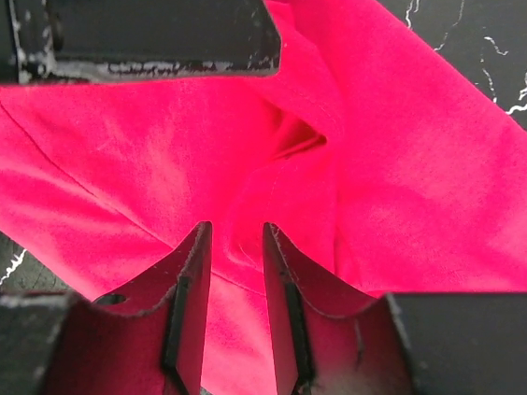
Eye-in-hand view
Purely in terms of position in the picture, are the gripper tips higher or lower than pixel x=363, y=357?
higher
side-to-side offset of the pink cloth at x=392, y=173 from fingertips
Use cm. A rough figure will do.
right 8
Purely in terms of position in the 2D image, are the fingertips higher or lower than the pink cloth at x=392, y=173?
lower
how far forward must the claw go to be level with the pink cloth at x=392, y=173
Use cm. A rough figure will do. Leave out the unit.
4
